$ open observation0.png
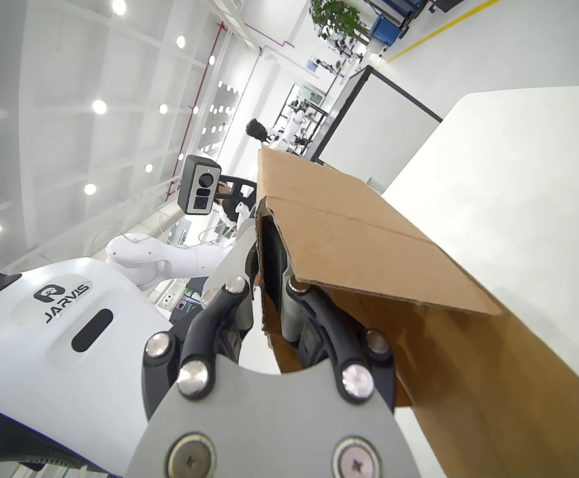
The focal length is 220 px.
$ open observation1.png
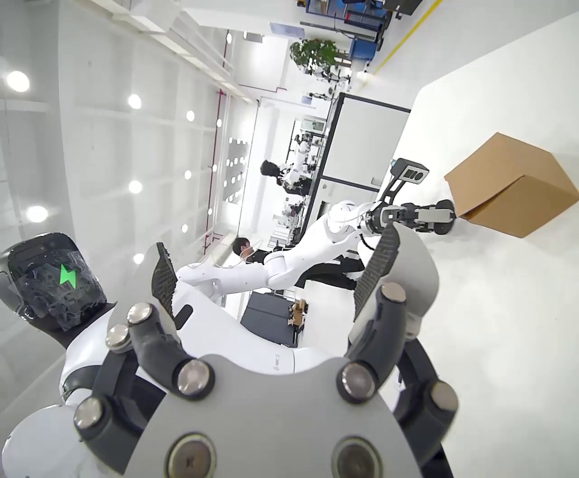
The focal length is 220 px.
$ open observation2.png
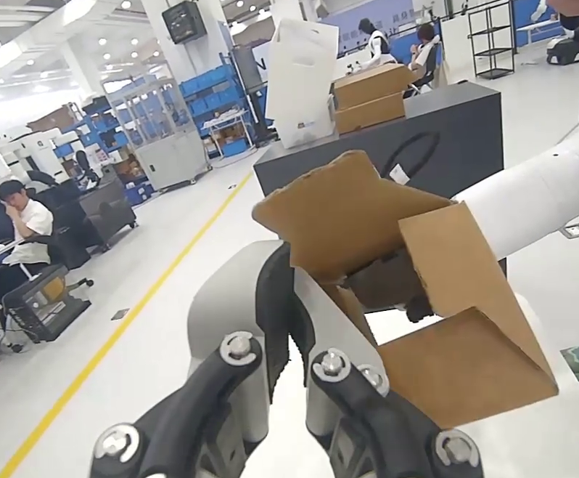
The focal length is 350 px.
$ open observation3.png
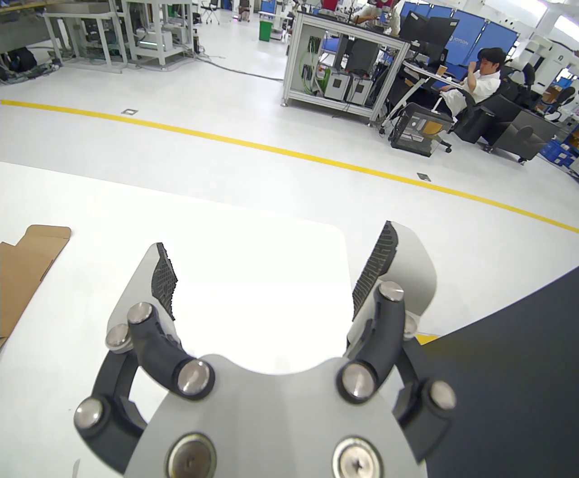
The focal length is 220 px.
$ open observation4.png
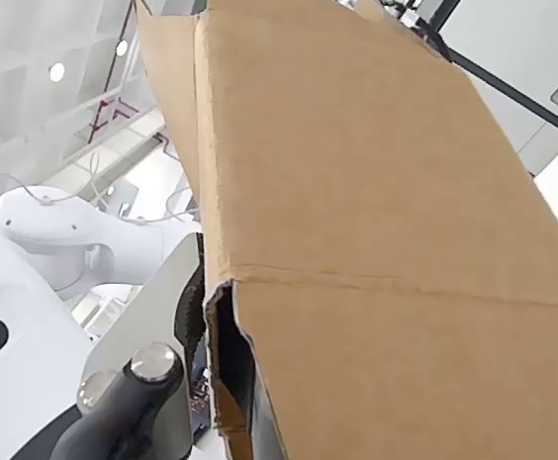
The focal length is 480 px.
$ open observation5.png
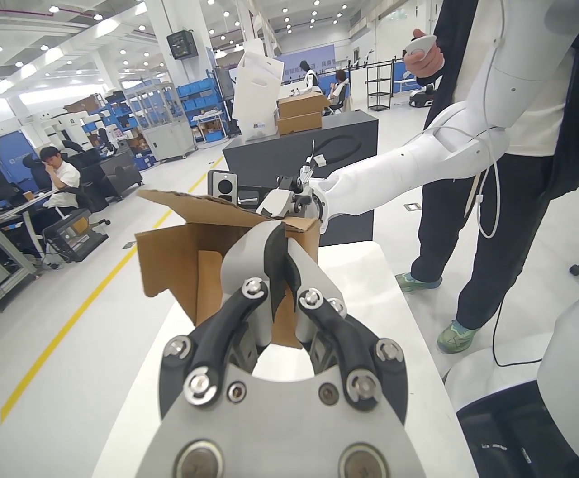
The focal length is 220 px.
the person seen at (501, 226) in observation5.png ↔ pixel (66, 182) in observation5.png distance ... 3614 mm
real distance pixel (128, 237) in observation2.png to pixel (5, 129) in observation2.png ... 3710 mm
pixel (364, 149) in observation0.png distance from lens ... 855 mm
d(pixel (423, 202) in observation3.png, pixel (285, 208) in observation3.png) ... 1196 mm
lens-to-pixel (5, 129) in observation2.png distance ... 5873 mm
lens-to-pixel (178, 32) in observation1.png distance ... 4052 mm
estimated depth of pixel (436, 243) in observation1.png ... 419 mm
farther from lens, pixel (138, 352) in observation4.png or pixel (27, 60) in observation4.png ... pixel (27, 60) in observation4.png
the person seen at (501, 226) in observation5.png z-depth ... 623 mm
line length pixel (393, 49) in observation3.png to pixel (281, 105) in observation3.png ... 1429 mm
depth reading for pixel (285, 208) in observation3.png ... 1438 mm
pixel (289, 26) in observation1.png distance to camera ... 4325 mm
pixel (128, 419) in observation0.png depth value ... 281 mm
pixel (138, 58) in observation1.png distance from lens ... 3784 mm
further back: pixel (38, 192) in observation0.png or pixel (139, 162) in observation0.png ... pixel (139, 162) in observation0.png
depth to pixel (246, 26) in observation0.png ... 5584 mm
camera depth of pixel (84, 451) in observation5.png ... 857 mm
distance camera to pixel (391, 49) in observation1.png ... 3217 mm
